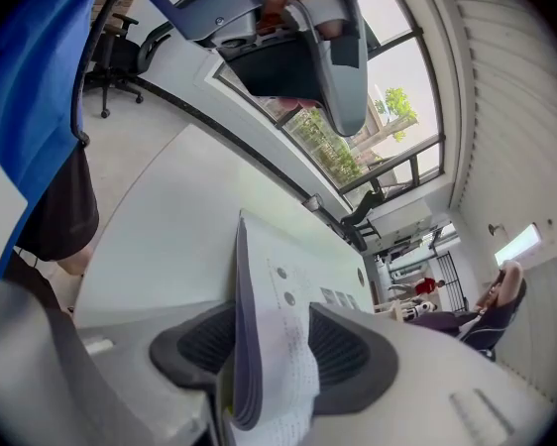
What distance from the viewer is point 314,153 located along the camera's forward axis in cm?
218.7

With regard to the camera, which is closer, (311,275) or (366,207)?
(311,275)

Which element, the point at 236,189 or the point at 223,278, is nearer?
the point at 223,278

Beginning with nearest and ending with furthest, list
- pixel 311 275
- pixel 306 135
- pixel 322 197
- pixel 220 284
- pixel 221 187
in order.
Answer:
1. pixel 220 284
2. pixel 221 187
3. pixel 311 275
4. pixel 306 135
5. pixel 322 197

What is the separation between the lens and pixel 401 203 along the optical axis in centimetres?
257.5

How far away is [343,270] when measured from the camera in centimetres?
30.3

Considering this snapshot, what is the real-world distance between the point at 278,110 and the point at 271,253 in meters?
2.07

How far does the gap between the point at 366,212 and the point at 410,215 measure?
1133 mm

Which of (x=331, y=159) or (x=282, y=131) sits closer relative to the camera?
(x=282, y=131)

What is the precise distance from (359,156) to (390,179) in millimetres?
949

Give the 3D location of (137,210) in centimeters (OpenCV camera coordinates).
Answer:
(-9.7, -1.0, 7.9)

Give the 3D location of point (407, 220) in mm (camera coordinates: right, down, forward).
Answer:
(2507, -73, 2387)

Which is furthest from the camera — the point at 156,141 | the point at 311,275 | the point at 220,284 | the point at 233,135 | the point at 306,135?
the point at 306,135

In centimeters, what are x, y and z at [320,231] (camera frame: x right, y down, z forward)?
(8.5, 1.7, 29.4)

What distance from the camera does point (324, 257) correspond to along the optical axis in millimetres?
258

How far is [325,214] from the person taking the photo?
279.8cm

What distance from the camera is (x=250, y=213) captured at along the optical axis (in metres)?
0.17

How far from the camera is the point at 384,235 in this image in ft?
8.71

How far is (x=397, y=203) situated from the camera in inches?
103.86

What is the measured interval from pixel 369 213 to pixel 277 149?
2445 mm

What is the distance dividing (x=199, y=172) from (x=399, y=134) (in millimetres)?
2850

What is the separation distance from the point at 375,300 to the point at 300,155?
3.47 m

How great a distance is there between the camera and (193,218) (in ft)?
0.38
